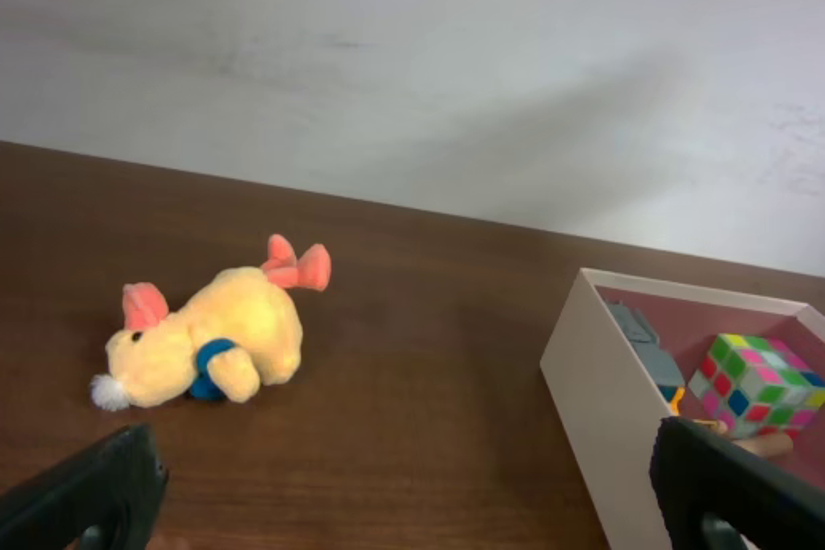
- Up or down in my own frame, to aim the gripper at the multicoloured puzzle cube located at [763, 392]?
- To aim directly at the multicoloured puzzle cube located at [763, 392], the end effector must shift, in its own frame, down.
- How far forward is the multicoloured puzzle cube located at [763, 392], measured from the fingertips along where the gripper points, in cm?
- Counting only the direction the gripper points, the multicoloured puzzle cube located at [763, 392] is ahead of the jaw tips by 21.2 centimeters.
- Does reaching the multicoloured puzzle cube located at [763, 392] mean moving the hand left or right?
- Relative to my fingers, the multicoloured puzzle cube located at [763, 392] is on my right.
